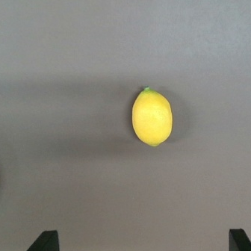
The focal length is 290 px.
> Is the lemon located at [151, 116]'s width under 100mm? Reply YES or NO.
YES.
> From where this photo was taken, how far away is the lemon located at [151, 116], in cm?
42.2cm.
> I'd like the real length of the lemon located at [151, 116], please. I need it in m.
0.084m.
